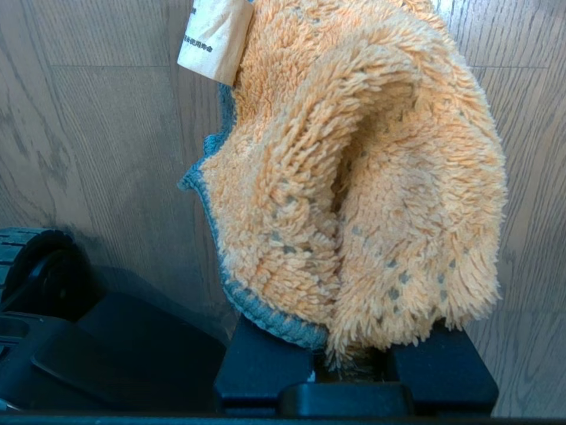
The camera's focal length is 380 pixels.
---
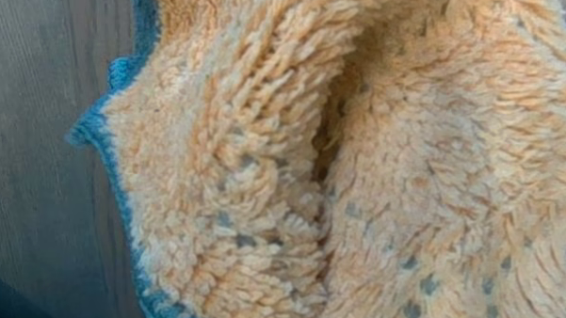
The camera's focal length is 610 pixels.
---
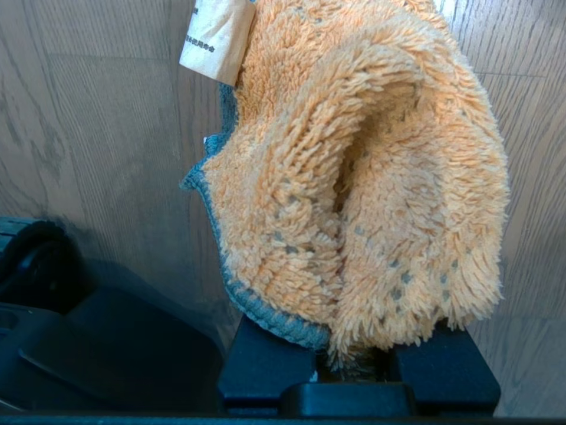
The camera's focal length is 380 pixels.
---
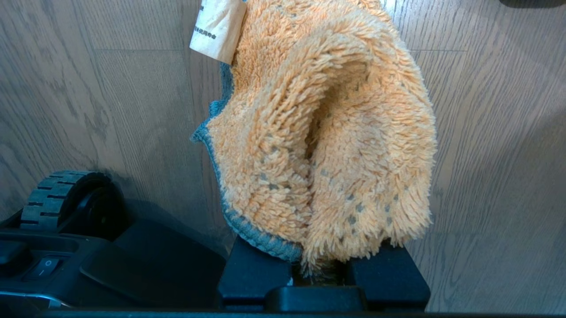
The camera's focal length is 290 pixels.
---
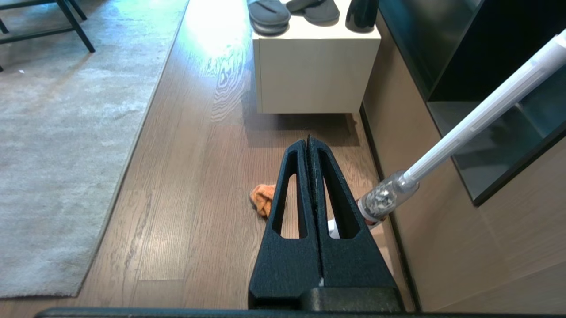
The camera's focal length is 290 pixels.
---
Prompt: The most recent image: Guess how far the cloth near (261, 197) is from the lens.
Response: 887 mm.

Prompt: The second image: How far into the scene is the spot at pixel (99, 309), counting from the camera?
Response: 511 mm.

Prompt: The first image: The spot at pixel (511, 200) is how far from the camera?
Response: 429 mm.

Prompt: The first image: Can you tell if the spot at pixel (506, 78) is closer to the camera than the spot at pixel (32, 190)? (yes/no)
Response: Yes.

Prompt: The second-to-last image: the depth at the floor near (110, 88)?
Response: 415 mm.

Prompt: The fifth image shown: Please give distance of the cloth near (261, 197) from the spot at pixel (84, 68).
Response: 1144 mm.

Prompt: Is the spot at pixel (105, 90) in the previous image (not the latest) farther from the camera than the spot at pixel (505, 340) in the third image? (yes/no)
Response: No.

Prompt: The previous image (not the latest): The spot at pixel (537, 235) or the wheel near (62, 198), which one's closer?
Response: The wheel near (62, 198).

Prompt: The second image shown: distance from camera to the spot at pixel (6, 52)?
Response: 415 mm.

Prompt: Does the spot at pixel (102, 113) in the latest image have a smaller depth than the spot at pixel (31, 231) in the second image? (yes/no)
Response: No.

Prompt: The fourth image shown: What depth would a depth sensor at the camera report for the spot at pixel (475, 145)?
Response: 434 mm.

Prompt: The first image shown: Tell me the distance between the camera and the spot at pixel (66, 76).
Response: 405 mm.

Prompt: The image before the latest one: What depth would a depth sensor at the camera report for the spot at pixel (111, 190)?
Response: 473 mm.

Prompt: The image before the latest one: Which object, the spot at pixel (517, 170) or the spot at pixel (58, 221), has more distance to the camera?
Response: The spot at pixel (517, 170).

